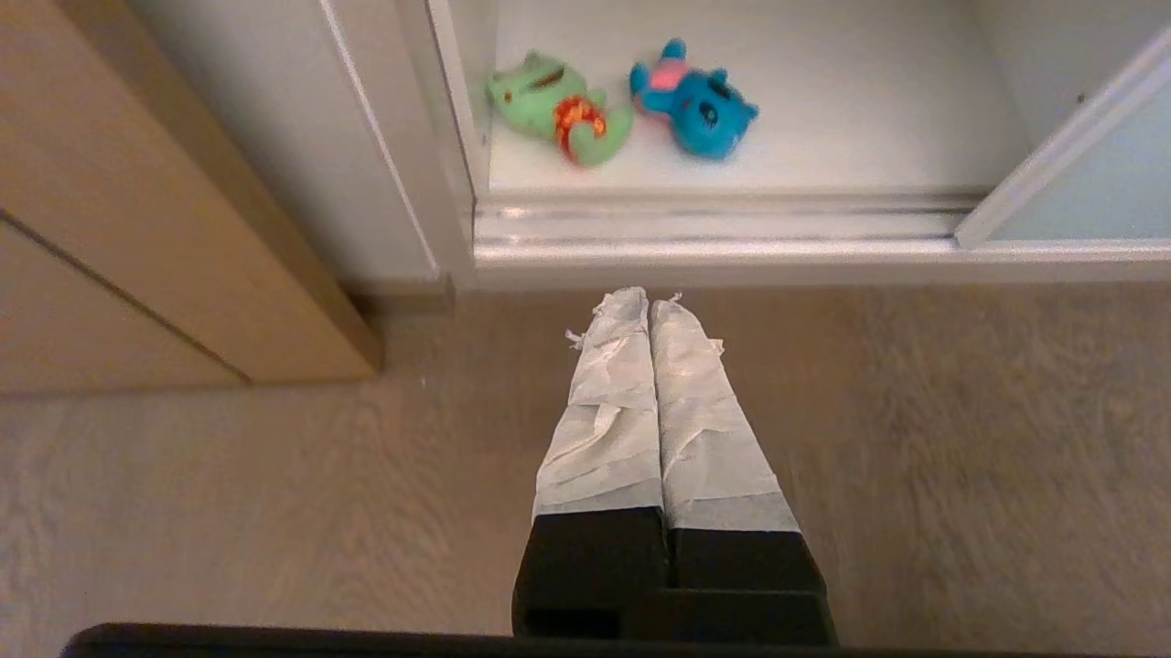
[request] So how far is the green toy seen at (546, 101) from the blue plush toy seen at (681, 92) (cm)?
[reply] 17.3
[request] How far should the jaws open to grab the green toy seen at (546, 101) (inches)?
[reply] 3.9
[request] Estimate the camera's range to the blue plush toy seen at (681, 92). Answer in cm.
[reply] 76.0
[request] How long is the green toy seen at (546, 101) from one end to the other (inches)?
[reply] 7.2
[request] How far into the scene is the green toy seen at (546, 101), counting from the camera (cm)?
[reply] 75.7
